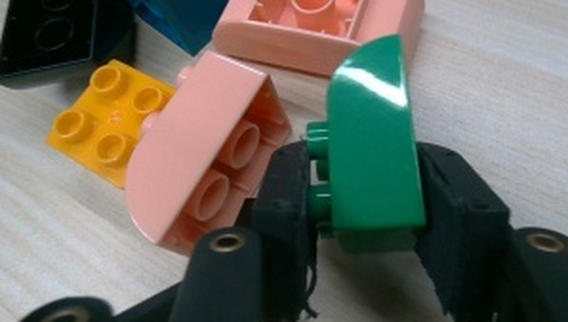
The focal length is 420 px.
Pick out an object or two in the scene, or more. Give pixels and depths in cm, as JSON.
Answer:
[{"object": "pink curved brick", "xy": [199, 153], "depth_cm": 9.8}, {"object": "larger pink brick", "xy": [321, 10], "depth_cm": 12.0}, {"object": "green brick", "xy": [368, 143], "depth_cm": 8.3}]

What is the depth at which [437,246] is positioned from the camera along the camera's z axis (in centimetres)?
7.6

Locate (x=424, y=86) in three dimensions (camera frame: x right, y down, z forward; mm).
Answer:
(45, -24, 128)

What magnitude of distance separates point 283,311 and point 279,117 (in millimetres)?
47

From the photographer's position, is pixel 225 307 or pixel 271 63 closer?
pixel 225 307

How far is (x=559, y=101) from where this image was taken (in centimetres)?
11.7

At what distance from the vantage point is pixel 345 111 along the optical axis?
85 mm

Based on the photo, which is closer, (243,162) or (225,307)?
(225,307)

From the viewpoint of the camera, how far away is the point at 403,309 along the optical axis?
4.15 inches

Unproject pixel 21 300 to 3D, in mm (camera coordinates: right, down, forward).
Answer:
(-75, 40, 129)

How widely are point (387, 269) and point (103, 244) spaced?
84 millimetres

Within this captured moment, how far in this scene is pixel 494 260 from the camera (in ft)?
0.222

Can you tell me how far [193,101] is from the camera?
0.341ft

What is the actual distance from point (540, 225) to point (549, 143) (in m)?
0.025

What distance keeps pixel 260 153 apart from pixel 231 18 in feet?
0.148

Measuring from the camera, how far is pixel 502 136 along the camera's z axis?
0.117m

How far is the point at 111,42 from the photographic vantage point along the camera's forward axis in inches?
5.45

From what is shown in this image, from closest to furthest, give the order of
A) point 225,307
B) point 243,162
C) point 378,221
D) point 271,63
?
1. point 225,307
2. point 378,221
3. point 243,162
4. point 271,63
